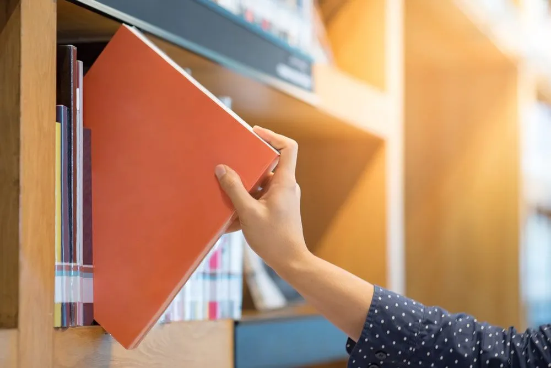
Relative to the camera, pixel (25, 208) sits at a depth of 38 in.
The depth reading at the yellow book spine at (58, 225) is 40 in.
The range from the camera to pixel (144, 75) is 43 in.
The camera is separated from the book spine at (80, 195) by 42 in.
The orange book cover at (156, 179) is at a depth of 43 in.
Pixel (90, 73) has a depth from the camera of 44 in.
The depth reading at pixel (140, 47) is 43 in.
